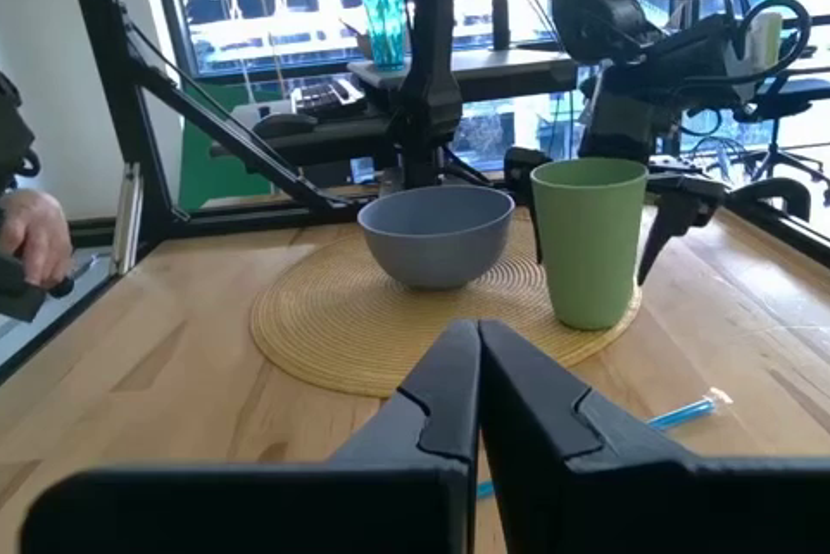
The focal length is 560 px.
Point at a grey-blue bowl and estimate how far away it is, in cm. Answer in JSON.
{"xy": [440, 261], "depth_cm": 47.3}
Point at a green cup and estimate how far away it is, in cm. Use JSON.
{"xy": [589, 190], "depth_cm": 38.1}
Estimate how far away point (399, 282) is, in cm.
55.2
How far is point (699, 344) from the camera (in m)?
0.416
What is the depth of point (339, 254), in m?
0.636
